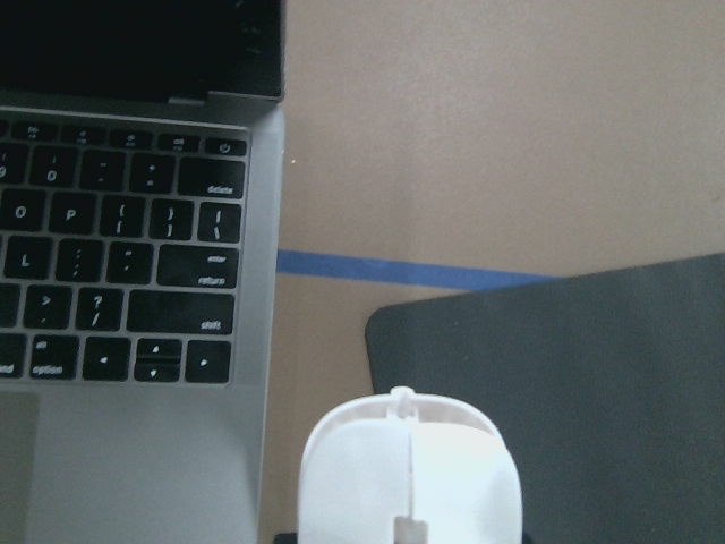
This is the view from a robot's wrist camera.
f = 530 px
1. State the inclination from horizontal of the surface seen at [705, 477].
0°
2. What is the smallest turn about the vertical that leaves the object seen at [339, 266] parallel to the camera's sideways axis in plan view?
4°
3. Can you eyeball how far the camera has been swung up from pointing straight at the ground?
11°
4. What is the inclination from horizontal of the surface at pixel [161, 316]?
1°
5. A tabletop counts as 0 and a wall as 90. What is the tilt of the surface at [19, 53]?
89°
